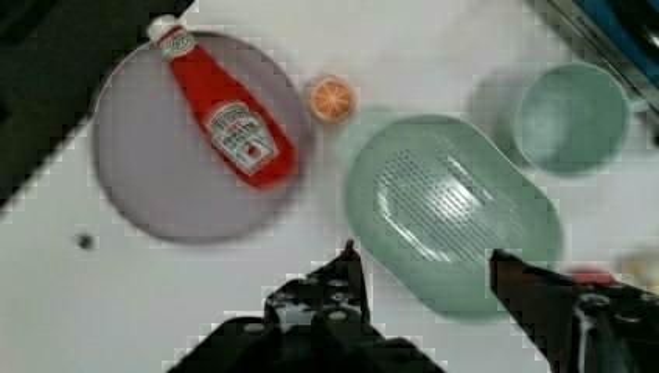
Is the strainer located at <451, 205> or pixel <561, 320> the nearer one? -> The closer one is pixel <561, 320>.
Estimate, in the real 3D scene, the distance from pixel <561, 320> to the strainer located at <451, 205>. -> The distance is about 421 millimetres.
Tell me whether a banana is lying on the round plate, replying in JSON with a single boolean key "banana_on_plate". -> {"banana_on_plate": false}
Depth estimate for pixel <418, 154>, please. -> Estimated at 547 millimetres.
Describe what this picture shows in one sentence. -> A black gripper reaches over a white surface holding a red ketchup bottle on a round grayish-purple plate, a small orange-slice item, a pale green strainer and a matching green cup.
Pixel <226, 111> nearer to the lens than pixel <394, 353>? (yes/no) -> no
